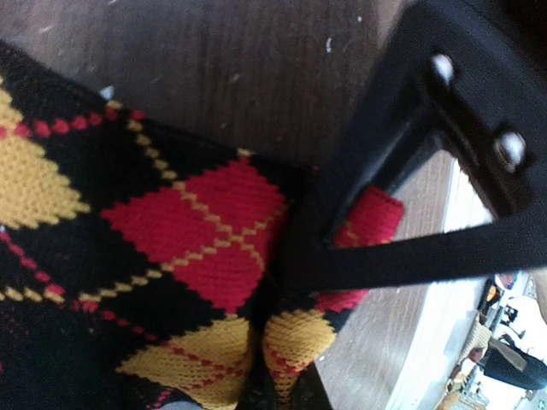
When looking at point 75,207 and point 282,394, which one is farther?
point 282,394

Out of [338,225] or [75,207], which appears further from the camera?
[338,225]

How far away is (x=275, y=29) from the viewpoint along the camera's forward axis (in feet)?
0.228

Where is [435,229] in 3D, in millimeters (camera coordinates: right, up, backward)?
(104, -11, -175)

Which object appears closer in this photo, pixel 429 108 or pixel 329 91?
pixel 429 108

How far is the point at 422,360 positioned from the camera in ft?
0.830

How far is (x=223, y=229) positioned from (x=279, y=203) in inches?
0.67

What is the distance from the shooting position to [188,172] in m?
0.059

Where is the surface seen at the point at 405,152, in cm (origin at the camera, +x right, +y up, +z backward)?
(3.4, 1.7, -7.3)

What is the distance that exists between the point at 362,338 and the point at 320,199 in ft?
0.356

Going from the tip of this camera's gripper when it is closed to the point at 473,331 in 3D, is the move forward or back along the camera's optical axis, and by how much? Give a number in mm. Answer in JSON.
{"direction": "forward", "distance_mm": 349}

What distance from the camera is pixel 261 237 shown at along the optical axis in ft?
0.232

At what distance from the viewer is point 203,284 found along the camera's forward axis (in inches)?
2.49

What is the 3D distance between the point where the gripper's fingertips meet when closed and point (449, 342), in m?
0.356

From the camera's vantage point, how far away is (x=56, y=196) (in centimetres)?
4.1

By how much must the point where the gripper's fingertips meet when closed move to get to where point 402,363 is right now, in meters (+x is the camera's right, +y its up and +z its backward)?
(0.103, -0.075, -0.116)

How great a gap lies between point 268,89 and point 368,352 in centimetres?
15.3

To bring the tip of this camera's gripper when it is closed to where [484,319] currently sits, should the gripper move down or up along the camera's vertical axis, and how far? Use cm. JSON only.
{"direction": "down", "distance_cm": 15.7}

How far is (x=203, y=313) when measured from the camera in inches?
2.51

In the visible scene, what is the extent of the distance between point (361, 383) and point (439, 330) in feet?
0.507

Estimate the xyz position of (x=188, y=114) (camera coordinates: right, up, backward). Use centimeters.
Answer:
(-2.1, 2.3, -6.2)

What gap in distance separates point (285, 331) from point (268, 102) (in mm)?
61

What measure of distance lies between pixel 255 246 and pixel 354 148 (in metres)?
0.033

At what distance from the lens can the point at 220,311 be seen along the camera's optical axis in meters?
0.066

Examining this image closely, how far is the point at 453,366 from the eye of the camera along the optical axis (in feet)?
1.552
